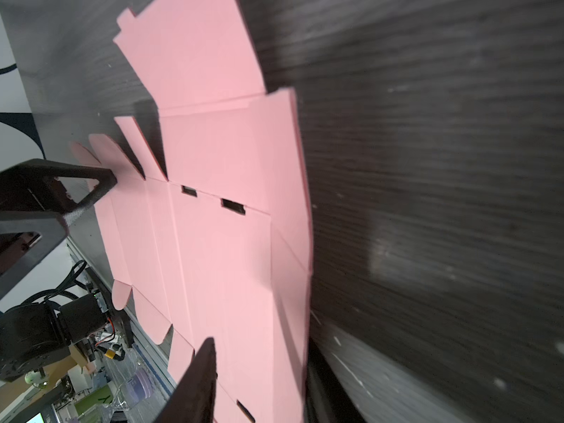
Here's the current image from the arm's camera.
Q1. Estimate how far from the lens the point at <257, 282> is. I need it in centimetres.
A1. Close to 11.8 centimetres.

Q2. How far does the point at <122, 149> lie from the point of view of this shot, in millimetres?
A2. The point at <122, 149> sits about 189 millimetres away.

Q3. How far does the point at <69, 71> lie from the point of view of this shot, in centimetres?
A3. Estimated at 22.8 centimetres.

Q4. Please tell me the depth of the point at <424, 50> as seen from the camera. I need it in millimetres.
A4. Roughly 66 millimetres.

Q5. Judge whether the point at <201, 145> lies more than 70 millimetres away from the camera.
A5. Yes.

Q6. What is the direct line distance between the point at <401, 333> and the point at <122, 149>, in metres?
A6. Somewhere around 0.224 metres.

